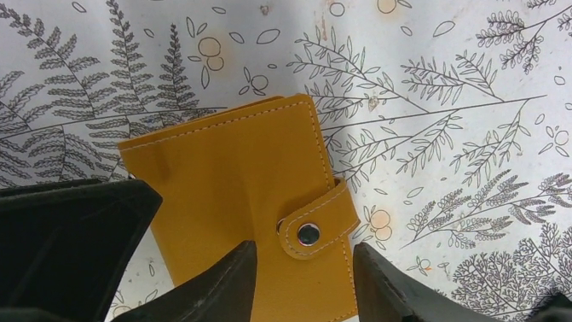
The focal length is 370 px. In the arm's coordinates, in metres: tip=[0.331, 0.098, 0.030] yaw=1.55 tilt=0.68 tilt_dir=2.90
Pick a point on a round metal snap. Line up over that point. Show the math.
Round metal snap: pixel (309, 231)
Spot straight below the gripper: (301, 245)
Gap right in the image ≈ 0.004 m
Gap up in the image ≈ 0.005 m
Image right, in the arm's axes = (cos(yaw), sin(yaw)) = (cos(1.55), sin(1.55)) = (0.021, 1.000)
Image up, in the arm's axes = (-sin(yaw), cos(yaw)) = (-1.000, 0.021)
Move = gap right * image right + gap up * image up = 0.004 * (0.021, 1.000) + 0.005 * (-1.000, 0.021) = (-0.005, 0.004) m
Target = tip + move = (0.331, 0.098) + (-0.005, 0.004) = (0.326, 0.102) m
Length of the move = sqrt((-0.005)^2 + 0.004^2) = 0.006 m
Lined up already (within 0.02 m)? 0.006 < 0.02, so yes
